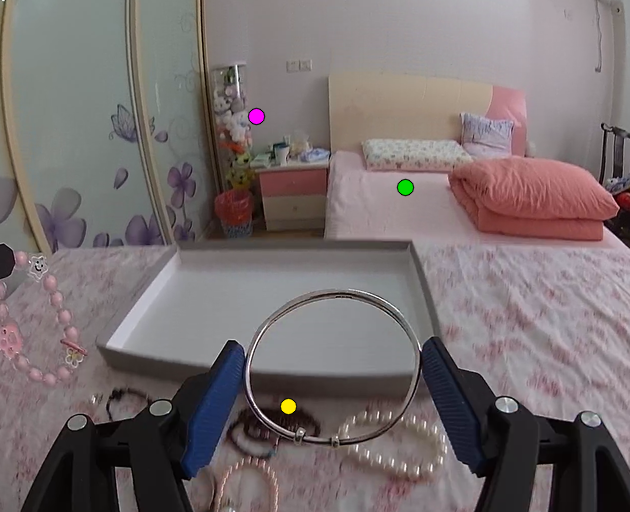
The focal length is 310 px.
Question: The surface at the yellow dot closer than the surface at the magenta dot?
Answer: yes

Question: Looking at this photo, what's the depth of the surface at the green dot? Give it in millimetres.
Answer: 1481

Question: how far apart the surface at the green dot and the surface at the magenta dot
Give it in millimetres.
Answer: 1246

